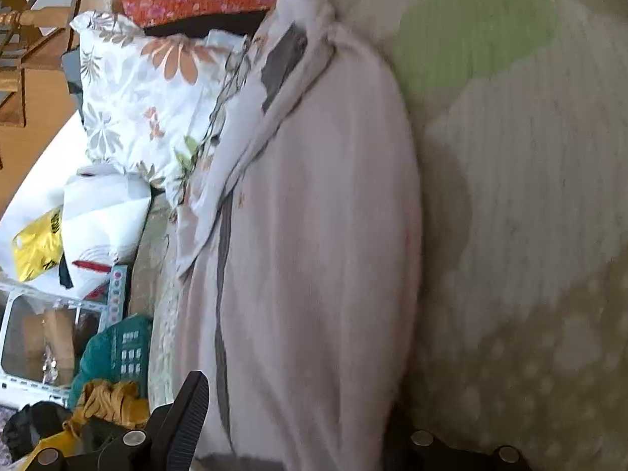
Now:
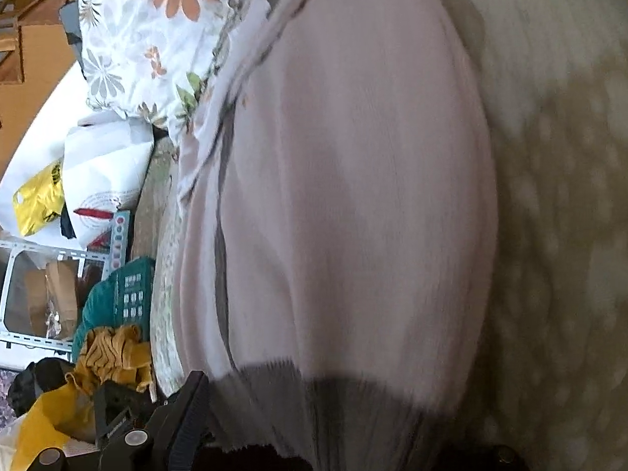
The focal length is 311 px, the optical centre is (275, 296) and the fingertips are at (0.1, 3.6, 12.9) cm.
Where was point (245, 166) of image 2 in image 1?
[243, 277]
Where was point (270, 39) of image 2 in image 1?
[265, 137]
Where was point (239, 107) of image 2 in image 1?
[236, 204]
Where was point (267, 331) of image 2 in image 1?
[264, 434]
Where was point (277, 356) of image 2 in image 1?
[271, 456]
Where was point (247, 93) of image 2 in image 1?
[243, 191]
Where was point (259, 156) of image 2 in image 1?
[254, 270]
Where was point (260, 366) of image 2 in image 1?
[257, 460]
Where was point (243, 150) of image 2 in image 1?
[240, 259]
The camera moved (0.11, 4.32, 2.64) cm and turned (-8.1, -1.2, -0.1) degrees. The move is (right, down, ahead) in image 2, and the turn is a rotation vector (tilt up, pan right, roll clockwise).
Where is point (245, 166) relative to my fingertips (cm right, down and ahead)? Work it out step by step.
Same point in image 1: (243, 277)
Lens distortion: too large to triangulate
Depth by eye ≈ 20.0 cm
Right of the camera ≈ -2.0 cm
Down from the camera ≈ -8.9 cm
Offset = (right, down, depth) - fingertips = (-2.0, -8.9, 20.0) - (0.1, 3.6, 12.9) = (-2.1, -12.5, 7.1) cm
If I closed now, would that point be between the fingertips? no
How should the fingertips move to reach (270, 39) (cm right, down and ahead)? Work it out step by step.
Same point in image 1: (265, 137)
Lens distortion: too large to triangulate
Depth by eye ≈ 18.6 cm
Right of the camera ≈ -0.4 cm
Down from the camera ≈ -20.7 cm
Offset = (right, down, depth) - fingertips = (-0.4, -20.7, 18.6) - (0.1, 3.6, 12.9) = (-0.5, -24.3, 5.7) cm
If I closed now, would that point be between the fingertips? no
